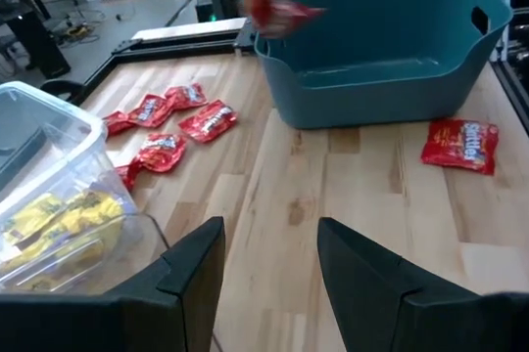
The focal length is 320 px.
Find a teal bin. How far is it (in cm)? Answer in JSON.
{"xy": [371, 59], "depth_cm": 51.4}
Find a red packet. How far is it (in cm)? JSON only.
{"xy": [459, 146], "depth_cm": 36.4}
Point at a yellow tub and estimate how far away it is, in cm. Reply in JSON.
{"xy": [39, 206], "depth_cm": 26.7}
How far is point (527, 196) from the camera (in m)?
0.312
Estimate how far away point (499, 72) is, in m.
0.451
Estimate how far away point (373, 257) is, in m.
0.075
